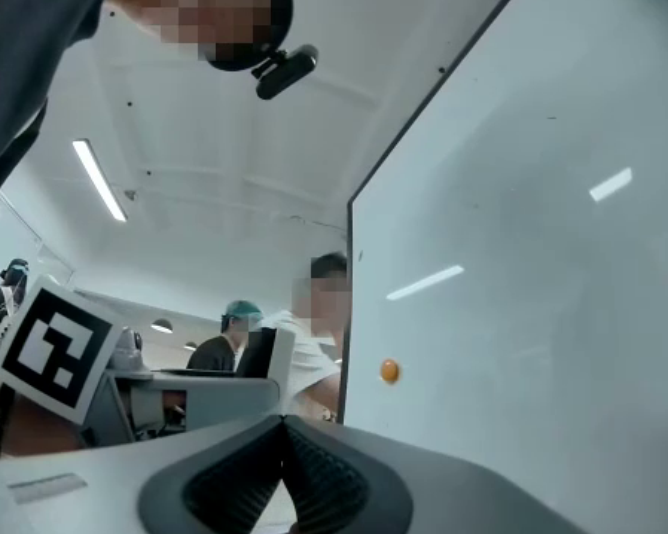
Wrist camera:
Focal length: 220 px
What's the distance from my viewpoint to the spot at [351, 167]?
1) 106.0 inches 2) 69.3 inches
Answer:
1) 106.0 inches
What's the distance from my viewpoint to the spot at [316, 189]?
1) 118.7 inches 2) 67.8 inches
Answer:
1) 118.7 inches
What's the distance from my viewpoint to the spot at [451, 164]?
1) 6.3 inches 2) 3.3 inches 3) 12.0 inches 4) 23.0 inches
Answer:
3) 12.0 inches
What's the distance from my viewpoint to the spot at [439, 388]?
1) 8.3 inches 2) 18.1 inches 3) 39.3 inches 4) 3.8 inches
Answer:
1) 8.3 inches
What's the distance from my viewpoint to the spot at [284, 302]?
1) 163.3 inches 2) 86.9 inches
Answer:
1) 163.3 inches
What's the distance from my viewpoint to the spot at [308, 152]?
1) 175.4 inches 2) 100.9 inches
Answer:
2) 100.9 inches
